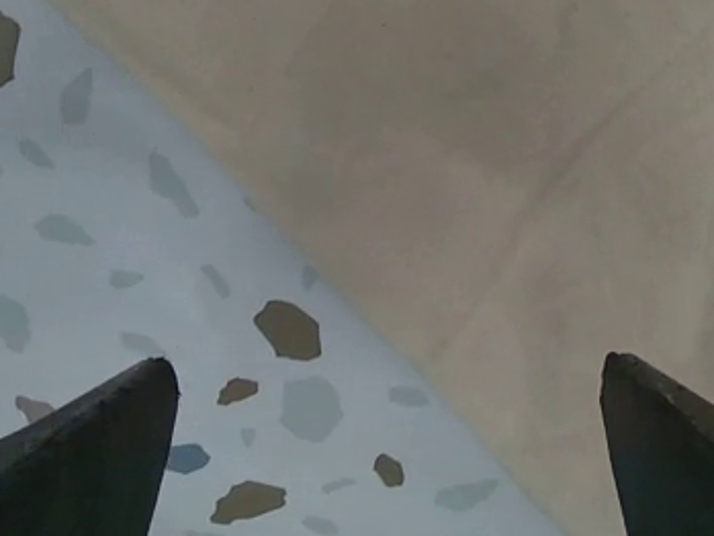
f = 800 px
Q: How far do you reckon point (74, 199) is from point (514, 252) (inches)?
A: approximately 4.3 in
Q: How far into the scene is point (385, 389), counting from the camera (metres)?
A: approximately 0.227 m
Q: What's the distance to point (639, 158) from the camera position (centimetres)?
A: approximately 18.7 cm
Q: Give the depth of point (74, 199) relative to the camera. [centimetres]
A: approximately 20.2 cm
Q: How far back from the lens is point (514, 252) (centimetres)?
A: approximately 20.3 cm
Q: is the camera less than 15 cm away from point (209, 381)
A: no
